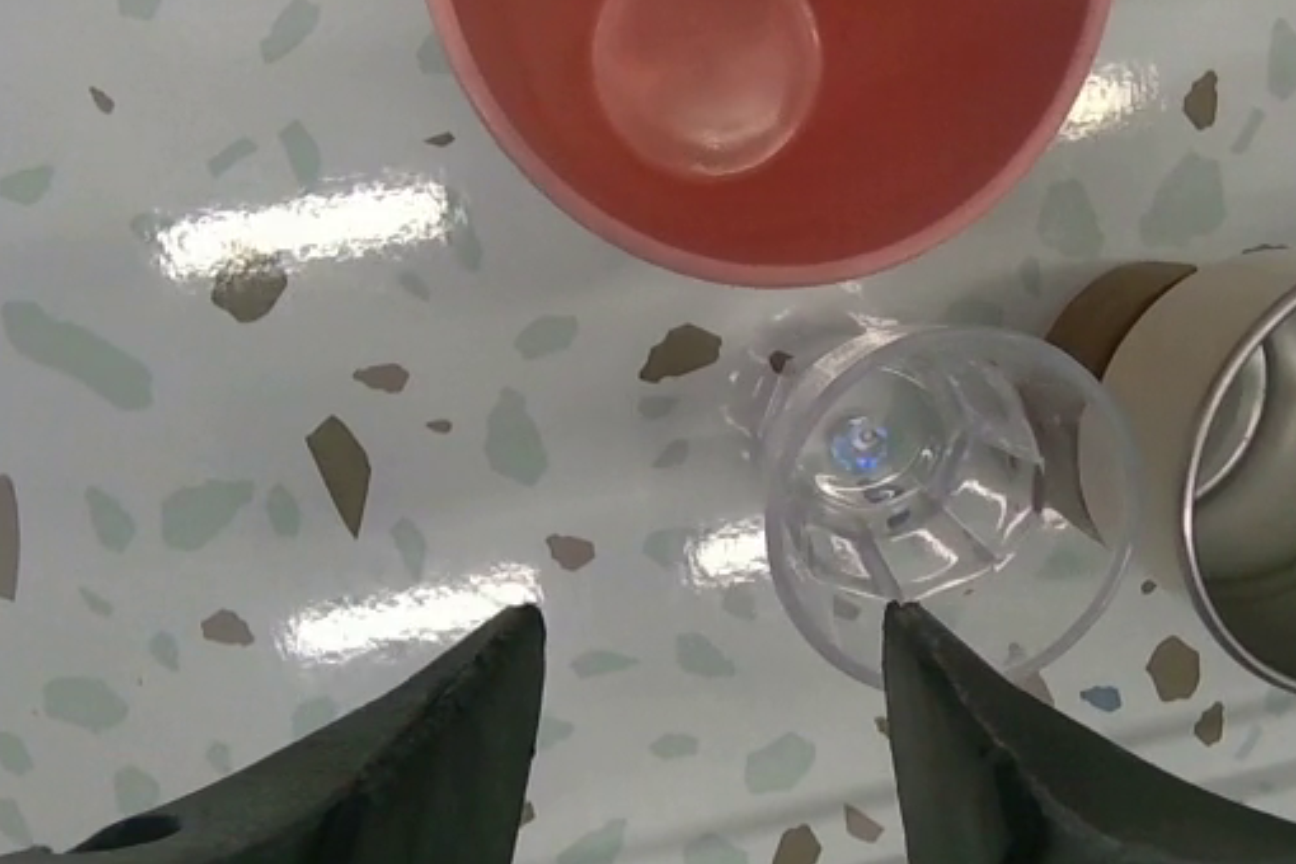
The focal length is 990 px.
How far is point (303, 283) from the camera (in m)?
0.207
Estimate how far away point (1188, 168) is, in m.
0.227
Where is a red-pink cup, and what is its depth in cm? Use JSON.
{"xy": [773, 59], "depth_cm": 20.7}
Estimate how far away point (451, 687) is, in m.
0.107
